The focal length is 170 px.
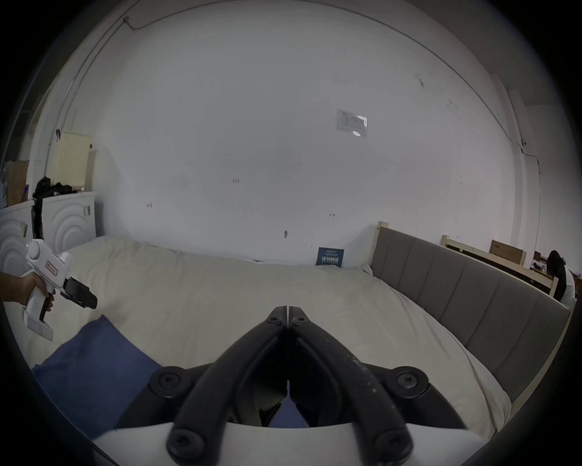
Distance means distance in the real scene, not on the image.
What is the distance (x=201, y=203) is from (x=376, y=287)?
43.34 inches

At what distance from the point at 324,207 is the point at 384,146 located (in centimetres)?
63.6

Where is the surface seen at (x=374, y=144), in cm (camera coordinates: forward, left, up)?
(98.1, -56.3, 60.3)

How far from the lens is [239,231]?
101.5 centimetres

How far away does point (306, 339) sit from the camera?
0.233ft

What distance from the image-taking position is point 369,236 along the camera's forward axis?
1102 millimetres

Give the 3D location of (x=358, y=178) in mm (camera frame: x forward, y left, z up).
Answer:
(1019, -430, 356)

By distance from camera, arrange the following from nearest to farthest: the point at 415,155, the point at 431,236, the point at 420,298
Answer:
1. the point at 420,298
2. the point at 415,155
3. the point at 431,236

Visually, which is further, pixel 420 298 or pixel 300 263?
pixel 300 263

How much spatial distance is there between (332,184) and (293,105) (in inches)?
22.47

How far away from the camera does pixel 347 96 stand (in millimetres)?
897

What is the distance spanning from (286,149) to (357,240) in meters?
0.74

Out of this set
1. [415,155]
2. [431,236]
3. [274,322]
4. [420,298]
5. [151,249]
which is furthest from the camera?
[431,236]

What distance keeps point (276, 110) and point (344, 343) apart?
120.7 centimetres

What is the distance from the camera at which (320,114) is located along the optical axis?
3.007 ft

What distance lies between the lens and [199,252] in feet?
3.33

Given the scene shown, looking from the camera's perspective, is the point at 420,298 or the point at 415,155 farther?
the point at 415,155

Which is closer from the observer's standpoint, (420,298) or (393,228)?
(420,298)

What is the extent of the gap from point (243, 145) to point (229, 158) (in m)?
0.12

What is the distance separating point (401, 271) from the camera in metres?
0.72

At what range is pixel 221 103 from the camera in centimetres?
84.2

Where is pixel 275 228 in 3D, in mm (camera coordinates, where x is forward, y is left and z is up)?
(1034, 96, 28)

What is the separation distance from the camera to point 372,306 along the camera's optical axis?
60.7 centimetres
